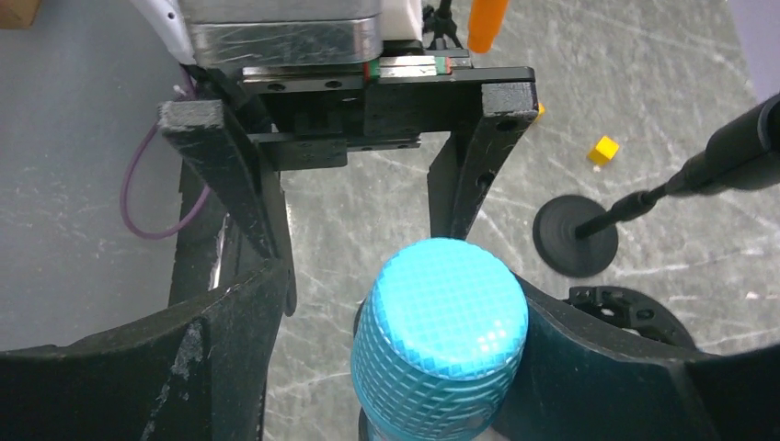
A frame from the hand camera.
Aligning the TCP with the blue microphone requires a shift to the right.
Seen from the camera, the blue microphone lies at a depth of 9.5 cm.
